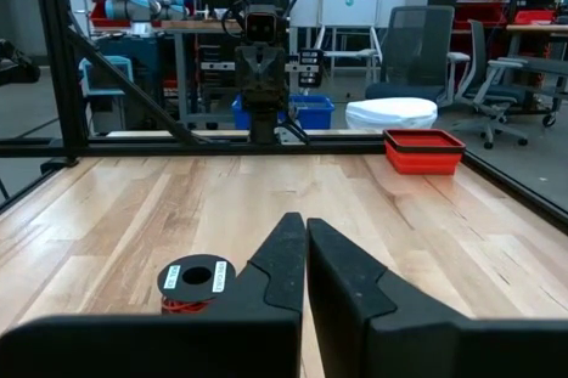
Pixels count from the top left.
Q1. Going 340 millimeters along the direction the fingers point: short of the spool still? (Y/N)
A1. N

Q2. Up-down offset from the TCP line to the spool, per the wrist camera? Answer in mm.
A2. down 162 millimeters

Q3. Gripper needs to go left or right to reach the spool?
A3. left

